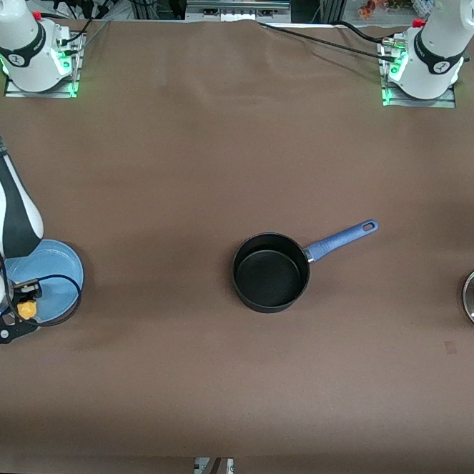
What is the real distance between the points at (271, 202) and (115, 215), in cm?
38.5
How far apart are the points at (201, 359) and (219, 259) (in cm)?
23.9
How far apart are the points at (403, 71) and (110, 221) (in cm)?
84.7
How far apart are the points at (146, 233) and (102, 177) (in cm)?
19.3
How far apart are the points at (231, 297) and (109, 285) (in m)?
0.288
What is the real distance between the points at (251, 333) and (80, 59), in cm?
88.6
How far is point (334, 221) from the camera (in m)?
1.142
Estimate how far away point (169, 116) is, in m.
1.235
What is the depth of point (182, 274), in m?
1.097
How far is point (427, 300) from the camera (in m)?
1.075
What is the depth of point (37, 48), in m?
1.162
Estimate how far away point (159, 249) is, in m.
1.118
